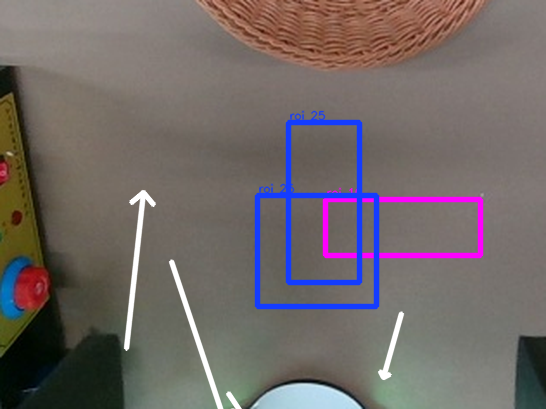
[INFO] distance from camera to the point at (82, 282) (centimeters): 77.3
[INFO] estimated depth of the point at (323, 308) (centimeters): 73.3
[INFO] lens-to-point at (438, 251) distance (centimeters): 67.5
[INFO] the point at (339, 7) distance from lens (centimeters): 56.6
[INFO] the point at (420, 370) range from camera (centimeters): 74.8
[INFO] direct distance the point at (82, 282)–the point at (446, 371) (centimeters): 40.9
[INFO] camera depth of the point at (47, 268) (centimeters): 77.3
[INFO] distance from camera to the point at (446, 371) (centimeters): 74.3
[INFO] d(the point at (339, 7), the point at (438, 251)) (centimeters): 26.8
